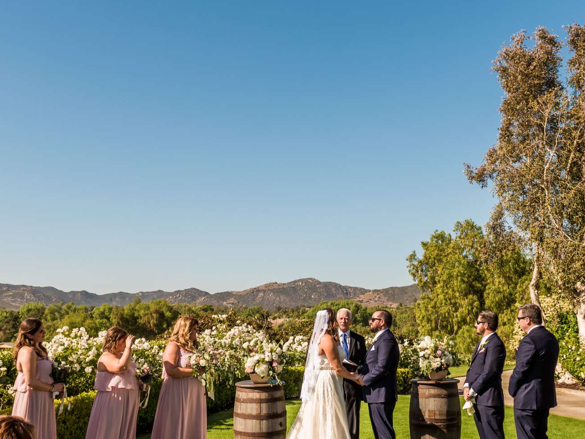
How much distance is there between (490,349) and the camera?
7175mm

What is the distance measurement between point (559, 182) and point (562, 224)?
145 centimetres

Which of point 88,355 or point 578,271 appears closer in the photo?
point 88,355

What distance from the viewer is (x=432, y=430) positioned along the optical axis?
8.80 m

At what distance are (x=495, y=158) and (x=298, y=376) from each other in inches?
432

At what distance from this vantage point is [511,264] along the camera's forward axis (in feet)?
108

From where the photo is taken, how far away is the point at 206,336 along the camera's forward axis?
11.5m

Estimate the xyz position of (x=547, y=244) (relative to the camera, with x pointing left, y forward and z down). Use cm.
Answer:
(-817, 1947, 81)

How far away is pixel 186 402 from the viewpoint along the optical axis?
26.7 feet

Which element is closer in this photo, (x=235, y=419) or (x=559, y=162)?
(x=235, y=419)

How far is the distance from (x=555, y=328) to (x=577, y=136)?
20.8 ft

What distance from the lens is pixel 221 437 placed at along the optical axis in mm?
11089

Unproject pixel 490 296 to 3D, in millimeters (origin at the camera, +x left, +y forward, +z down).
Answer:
(-11067, 34089, 4290)

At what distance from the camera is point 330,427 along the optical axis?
7.77 meters

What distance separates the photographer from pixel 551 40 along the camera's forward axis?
70.2 ft

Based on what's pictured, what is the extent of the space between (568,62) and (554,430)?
1355cm

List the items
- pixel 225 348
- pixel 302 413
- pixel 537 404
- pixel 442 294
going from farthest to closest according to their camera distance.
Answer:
pixel 442 294 → pixel 225 348 → pixel 302 413 → pixel 537 404

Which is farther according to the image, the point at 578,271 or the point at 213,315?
the point at 213,315

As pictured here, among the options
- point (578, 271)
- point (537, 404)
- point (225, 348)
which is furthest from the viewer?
point (578, 271)

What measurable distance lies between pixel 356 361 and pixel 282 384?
1.28m

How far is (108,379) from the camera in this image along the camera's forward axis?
773 cm

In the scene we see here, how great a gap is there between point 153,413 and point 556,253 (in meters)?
13.5

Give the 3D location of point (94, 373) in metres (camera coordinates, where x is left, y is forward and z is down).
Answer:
(3.62, 11.87, 2.85)
